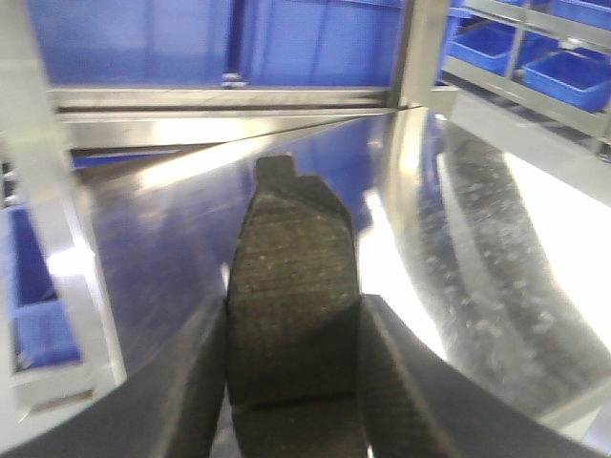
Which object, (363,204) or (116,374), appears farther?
(363,204)

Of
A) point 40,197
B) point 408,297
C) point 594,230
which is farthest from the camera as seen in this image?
point 40,197

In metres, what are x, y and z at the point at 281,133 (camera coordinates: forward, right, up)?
(0.756, -0.020, 0.122)

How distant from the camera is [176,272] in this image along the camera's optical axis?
1.561 feet

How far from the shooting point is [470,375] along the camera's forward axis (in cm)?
38.9

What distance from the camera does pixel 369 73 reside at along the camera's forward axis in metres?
0.89

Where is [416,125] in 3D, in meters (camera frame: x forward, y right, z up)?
(0.799, 0.209, 0.141)

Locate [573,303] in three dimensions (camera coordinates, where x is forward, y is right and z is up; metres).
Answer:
(0.459, 0.271, -0.092)

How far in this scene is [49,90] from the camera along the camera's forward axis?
61.4 cm

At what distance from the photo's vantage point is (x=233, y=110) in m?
0.74

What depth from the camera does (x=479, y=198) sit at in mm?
614

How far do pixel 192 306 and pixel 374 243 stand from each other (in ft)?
0.70

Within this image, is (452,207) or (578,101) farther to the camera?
(578,101)

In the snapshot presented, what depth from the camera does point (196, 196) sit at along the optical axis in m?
0.60

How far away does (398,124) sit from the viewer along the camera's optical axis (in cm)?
80.2

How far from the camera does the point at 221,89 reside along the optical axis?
0.72m

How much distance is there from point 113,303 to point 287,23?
0.53 m

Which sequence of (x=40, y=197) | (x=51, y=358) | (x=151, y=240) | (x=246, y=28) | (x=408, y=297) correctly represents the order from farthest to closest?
(x=51, y=358) > (x=246, y=28) > (x=40, y=197) > (x=151, y=240) > (x=408, y=297)

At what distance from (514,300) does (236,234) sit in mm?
294

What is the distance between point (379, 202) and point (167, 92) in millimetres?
340

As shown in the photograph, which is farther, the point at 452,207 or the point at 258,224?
the point at 452,207

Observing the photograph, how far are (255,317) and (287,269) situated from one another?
13 mm

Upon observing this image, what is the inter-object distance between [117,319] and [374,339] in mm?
377
